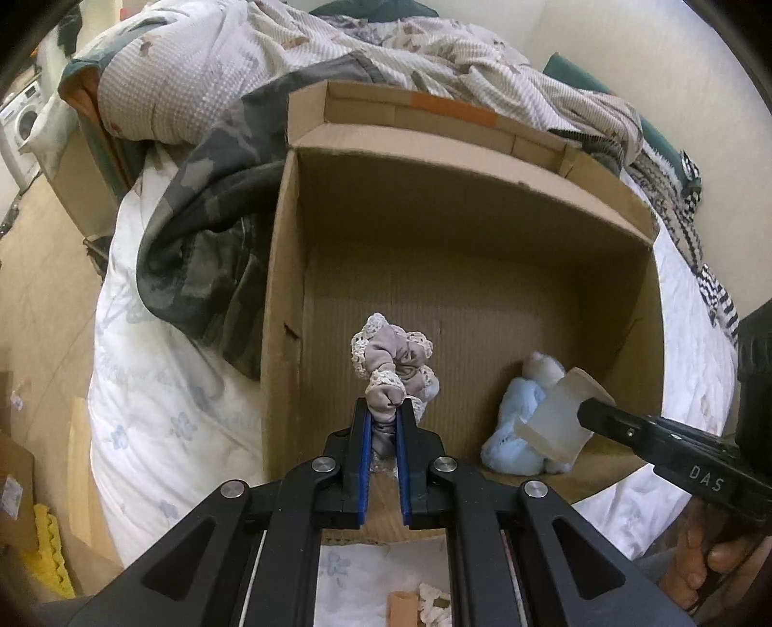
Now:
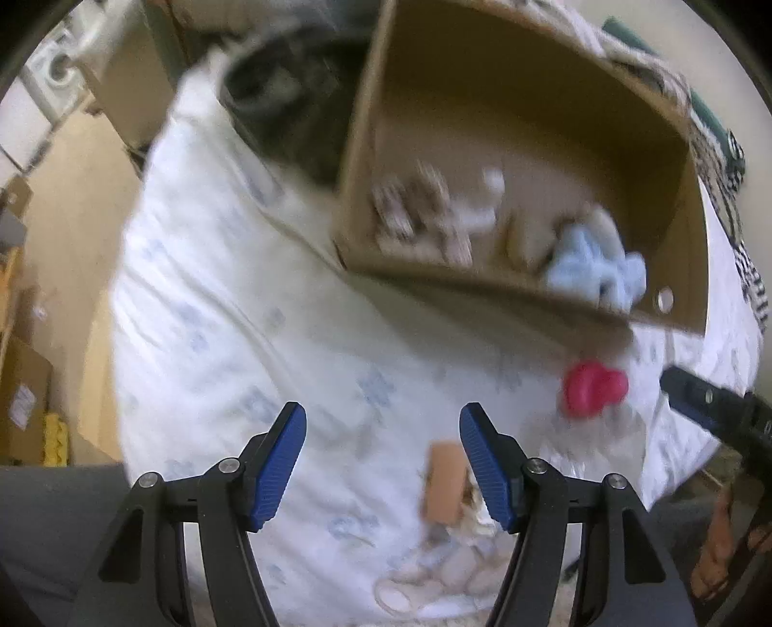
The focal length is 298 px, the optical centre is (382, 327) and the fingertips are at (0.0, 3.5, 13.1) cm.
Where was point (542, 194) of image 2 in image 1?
[486, 346]
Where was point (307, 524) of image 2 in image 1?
out of view
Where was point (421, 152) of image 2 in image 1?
[352, 332]
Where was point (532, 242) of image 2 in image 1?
[475, 411]
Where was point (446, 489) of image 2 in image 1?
[403, 621]
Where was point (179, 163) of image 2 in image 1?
[123, 337]
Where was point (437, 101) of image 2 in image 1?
[368, 256]
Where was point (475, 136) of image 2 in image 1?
[411, 296]
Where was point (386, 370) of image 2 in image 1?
[340, 552]
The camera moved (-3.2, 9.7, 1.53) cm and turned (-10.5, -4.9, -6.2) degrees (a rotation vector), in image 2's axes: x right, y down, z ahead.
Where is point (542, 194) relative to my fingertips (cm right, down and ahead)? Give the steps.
Same point in image 1: (486, 346)
Lens distortion: too large to triangulate
Depth ≈ 20.7 cm
Right of the camera ≈ 13.5 cm
Down from the camera ≈ -11.3 cm
Offset = (right, down, depth) - fingertips = (13.5, -11.3, 20.7) - (0.0, 3.5, 13.1) = (13.5, -14.8, 7.6) cm
Would the fingertips close on that exact spot? no
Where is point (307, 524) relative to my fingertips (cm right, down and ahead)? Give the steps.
Same point in image 1: out of view, so can't triangulate
Depth ≈ 14.9 cm
Right of the camera ≈ -4.6 cm
Down from the camera ≈ 12.0 cm
Offset = (right, down, depth) - fingertips = (-4.6, 12.0, 14.9) - (0.0, 3.5, 13.1) = (-4.6, 8.5, 1.8) cm
Would the fingertips close on that exact spot? no
